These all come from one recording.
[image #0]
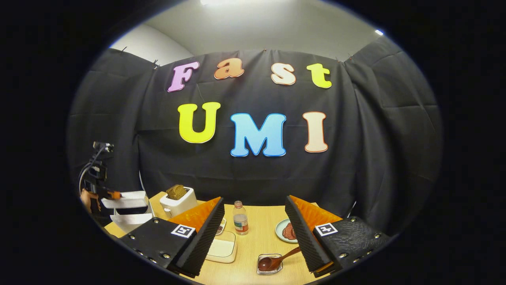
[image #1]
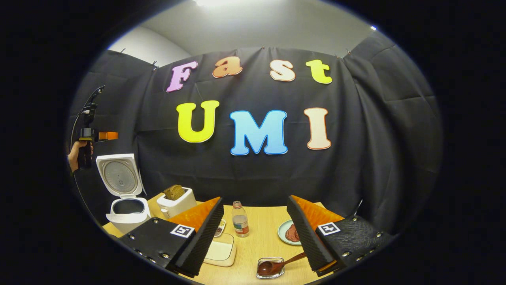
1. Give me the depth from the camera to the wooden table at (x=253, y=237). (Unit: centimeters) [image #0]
~42.1 centimetres
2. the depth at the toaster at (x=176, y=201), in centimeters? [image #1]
~44.9 centimetres
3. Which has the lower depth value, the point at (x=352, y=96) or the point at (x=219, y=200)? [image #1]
the point at (x=219, y=200)
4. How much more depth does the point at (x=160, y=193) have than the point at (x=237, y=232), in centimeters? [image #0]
~29.9 centimetres
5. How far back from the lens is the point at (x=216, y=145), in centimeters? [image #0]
~79.5 centimetres
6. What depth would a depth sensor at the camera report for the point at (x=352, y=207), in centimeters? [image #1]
~63.2 centimetres
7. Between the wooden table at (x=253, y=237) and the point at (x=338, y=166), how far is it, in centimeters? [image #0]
~73.4 centimetres
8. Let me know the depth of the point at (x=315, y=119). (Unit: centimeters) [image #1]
~73.9 centimetres
